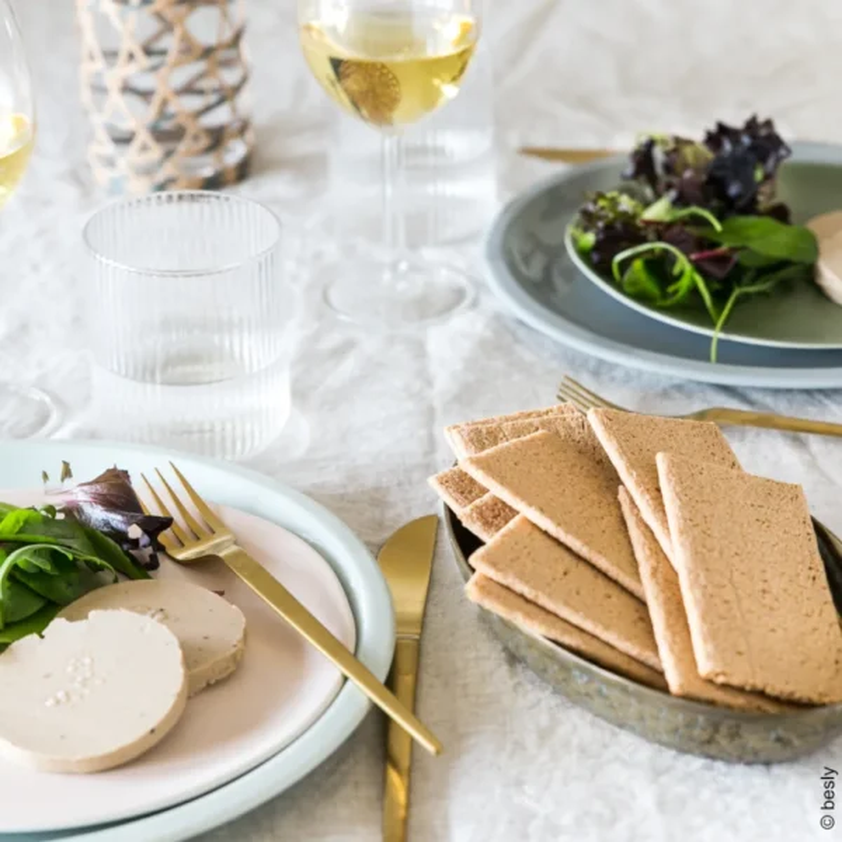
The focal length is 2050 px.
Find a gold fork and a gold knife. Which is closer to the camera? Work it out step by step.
Gold fork: at (272, 597), depth ≈ 78.0 cm
Gold knife: at (567, 153), depth ≈ 128.8 cm
Compare the depths: 78.0 < 128.8
Closer to the camera: gold fork
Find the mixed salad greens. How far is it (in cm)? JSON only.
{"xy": [699, 223], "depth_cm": 107.8}
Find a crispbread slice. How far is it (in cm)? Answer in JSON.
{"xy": [677, 625], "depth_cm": 73.0}
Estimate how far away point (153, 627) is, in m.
0.742
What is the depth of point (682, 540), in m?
0.746
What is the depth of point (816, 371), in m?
0.967
